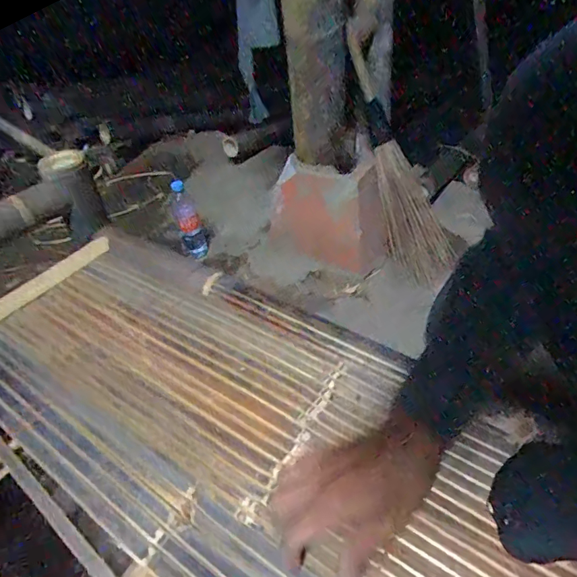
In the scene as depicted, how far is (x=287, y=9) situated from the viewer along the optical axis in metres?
0.84

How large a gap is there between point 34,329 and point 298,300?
0.64 metres

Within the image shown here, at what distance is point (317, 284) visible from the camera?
118.5cm

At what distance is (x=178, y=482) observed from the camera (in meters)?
0.48

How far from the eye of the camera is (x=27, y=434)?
53.5 centimetres

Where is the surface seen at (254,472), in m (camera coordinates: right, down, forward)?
(-0.037, 0.199, 0.479)

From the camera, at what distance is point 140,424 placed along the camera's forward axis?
1.743 ft

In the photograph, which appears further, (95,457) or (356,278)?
(356,278)

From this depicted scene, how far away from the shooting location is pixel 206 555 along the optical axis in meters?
0.43

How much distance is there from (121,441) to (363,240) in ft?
2.71

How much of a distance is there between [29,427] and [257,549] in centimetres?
31.8

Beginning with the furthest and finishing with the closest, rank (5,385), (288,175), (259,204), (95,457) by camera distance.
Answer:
(259,204)
(288,175)
(5,385)
(95,457)

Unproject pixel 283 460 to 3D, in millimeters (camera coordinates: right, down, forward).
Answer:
(-6, 189, 487)

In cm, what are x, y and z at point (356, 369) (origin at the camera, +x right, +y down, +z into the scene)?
(8.6, 10.3, 56.5)

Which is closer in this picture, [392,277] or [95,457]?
[95,457]

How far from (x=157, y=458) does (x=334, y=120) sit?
85.5cm

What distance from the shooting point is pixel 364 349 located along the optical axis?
1.919ft

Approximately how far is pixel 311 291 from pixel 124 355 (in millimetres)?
630

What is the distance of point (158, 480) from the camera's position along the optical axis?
47.8 cm

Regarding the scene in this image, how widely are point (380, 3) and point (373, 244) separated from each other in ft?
1.86

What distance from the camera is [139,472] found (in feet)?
1.60

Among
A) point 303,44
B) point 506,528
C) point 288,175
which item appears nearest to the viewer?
point 506,528

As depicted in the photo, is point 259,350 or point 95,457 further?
point 259,350
